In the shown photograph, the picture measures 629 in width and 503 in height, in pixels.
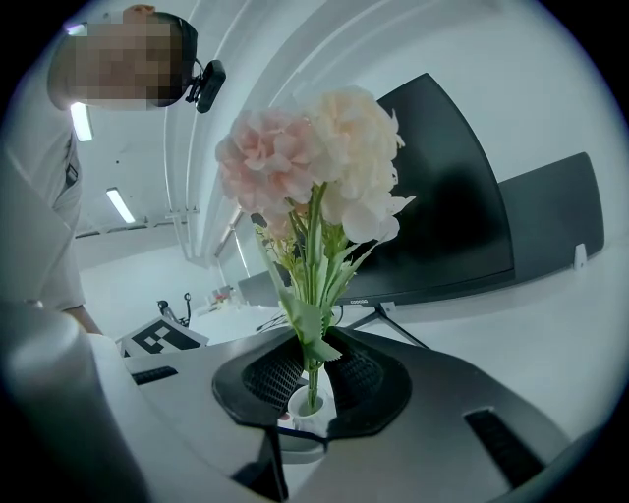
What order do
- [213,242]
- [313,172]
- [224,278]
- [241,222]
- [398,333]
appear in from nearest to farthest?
[313,172] → [398,333] → [241,222] → [213,242] → [224,278]

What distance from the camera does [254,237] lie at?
1417 mm

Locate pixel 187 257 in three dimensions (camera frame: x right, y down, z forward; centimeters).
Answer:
(-284.4, 13.9, 269.0)

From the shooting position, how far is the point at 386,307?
39.3cm

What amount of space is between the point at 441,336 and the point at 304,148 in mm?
375

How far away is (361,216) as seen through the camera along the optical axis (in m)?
0.080

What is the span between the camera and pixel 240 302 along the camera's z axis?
1.247 metres

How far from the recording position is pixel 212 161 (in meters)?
1.003

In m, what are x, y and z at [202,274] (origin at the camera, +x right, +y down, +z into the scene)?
(-2.456, 0.501, 2.769)

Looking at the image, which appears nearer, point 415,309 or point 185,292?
point 415,309

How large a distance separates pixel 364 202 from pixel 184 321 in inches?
136.57

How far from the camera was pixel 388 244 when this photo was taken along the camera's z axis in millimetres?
256

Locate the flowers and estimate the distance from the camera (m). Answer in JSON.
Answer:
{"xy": [315, 166], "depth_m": 0.066}

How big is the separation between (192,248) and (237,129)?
330.0cm

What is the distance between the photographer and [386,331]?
0.320m

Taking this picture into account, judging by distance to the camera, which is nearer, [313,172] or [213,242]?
[313,172]

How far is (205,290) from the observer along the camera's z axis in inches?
106.06

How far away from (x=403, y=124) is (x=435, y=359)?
0.296 metres
